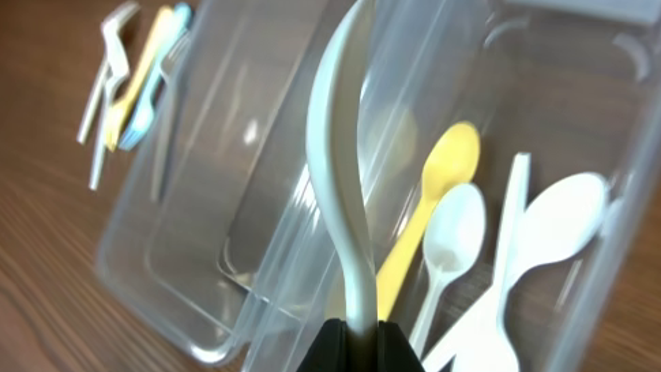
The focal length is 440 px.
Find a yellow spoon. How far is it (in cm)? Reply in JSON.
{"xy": [121, 109], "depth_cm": 44.7}
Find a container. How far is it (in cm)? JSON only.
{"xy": [543, 37], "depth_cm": 29.0}
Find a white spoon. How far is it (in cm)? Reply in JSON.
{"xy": [457, 222], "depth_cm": 28.1}
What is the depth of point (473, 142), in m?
0.283
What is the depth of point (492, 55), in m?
0.302
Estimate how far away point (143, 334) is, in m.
0.385
